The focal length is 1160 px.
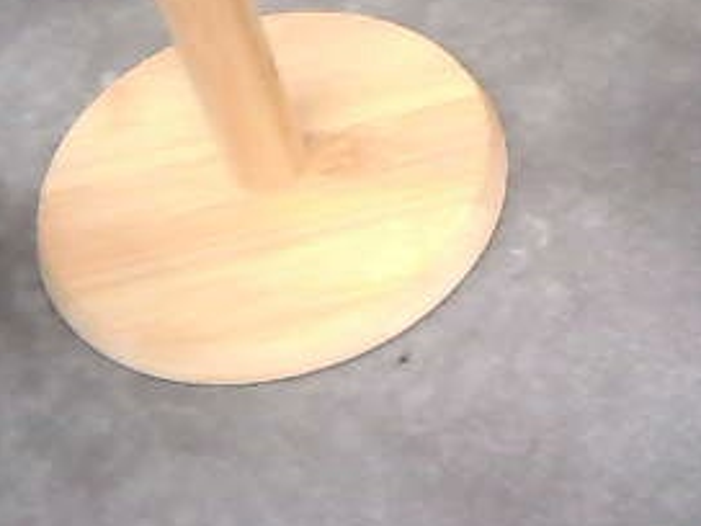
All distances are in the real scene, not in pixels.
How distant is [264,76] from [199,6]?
31mm

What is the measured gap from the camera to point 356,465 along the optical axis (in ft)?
1.03

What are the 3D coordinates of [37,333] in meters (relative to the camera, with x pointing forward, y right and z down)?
(0.367, -0.095, 0.022)

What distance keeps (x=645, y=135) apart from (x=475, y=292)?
0.08m

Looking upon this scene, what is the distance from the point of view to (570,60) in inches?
15.62

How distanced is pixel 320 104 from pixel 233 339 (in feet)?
0.29

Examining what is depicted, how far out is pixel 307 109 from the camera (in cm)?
38.3

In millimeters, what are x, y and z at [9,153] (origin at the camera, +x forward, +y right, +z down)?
(423, -117, -37)

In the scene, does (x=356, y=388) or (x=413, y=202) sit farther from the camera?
(x=413, y=202)

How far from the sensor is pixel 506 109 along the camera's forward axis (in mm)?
387

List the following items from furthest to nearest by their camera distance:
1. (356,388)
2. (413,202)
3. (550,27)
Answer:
(550,27) → (413,202) → (356,388)

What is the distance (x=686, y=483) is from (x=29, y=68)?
290 mm

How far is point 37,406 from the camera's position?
0.35 m

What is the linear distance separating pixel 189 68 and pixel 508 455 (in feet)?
0.45

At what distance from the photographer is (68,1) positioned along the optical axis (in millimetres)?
474

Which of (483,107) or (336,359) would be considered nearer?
(336,359)

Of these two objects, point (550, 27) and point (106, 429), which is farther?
point (550, 27)

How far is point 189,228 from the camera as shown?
0.36 metres

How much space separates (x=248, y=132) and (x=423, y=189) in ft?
0.18

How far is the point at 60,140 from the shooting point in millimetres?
422

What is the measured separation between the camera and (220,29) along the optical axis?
31.9cm

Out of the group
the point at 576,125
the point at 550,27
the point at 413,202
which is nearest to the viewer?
the point at 413,202

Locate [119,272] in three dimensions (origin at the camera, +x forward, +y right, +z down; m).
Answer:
(0.358, -0.068, 0.003)
